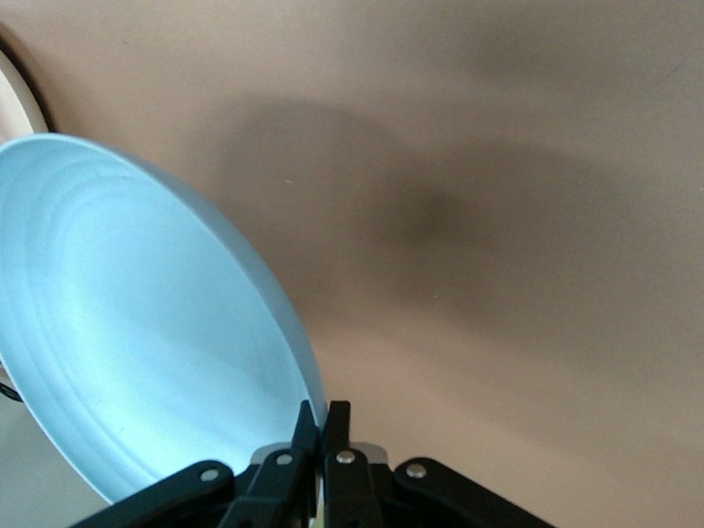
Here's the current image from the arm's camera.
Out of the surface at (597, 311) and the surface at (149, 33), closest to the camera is the surface at (597, 311).
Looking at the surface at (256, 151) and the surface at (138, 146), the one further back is the surface at (138, 146).
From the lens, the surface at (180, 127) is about 0.348 m away.
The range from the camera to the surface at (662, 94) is 0.191 m.
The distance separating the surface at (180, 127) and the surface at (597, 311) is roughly 0.335 m.
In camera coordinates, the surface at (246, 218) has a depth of 0.360 m.
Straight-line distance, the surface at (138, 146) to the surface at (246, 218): 0.130 m.
